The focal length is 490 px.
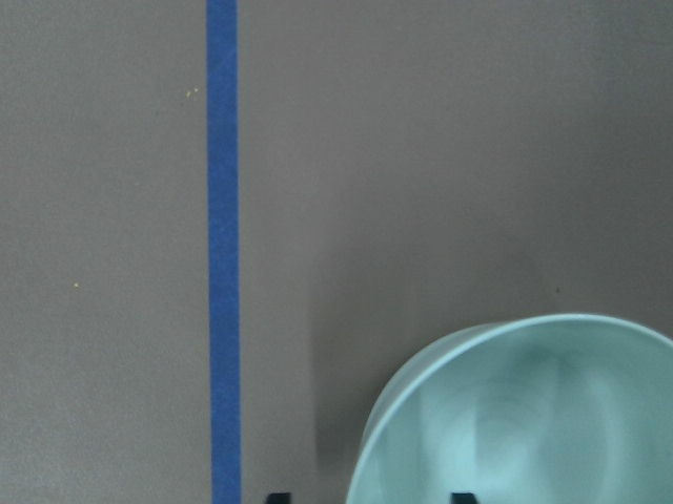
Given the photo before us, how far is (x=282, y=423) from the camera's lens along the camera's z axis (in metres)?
0.176

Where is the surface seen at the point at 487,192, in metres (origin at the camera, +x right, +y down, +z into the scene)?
(0.055, -0.023, 0.179)

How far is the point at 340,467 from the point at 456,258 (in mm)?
89

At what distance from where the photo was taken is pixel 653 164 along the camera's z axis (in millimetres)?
184

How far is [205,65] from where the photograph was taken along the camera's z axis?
16.9 centimetres

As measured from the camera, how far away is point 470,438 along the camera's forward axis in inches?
7.22

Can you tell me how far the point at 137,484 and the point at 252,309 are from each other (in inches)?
2.95

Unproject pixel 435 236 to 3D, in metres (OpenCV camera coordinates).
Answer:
(0.036, -0.006, 0.178)

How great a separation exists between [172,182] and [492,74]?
4.75 inches

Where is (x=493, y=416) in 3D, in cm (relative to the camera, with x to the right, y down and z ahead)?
(5.9, 6.1, 18.4)

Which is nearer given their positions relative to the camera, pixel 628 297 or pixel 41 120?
pixel 41 120

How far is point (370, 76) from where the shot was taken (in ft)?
0.568

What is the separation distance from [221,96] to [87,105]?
45 mm

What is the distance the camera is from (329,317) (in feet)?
0.577

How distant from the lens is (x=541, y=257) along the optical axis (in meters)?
0.183

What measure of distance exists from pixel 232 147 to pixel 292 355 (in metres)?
0.077

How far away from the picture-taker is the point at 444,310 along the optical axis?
0.180 metres

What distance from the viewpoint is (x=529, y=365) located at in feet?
0.594

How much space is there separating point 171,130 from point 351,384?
110 mm

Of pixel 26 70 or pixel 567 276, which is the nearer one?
pixel 26 70
